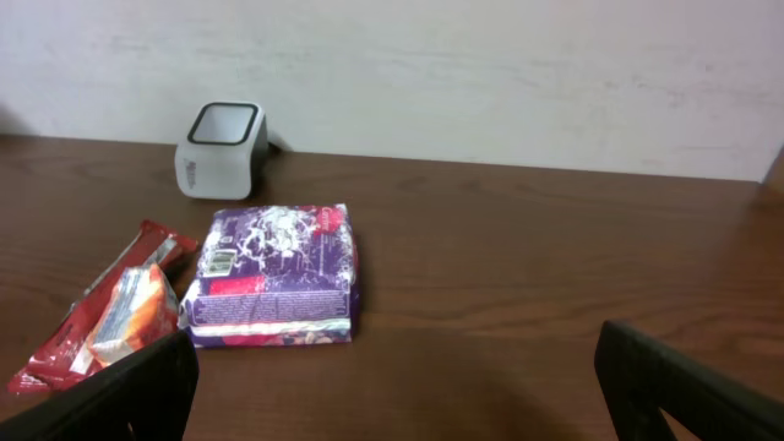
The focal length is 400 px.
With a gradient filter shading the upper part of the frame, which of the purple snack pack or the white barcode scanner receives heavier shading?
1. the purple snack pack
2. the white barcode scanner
2. the white barcode scanner
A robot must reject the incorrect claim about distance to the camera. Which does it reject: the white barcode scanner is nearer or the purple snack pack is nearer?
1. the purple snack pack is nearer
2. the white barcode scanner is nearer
2. the white barcode scanner is nearer
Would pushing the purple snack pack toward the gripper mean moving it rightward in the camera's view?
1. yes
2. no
1. yes
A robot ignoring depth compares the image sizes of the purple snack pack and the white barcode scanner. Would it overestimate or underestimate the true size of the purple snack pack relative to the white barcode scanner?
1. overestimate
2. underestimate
1. overestimate
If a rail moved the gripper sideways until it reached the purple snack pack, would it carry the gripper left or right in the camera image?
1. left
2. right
1. left
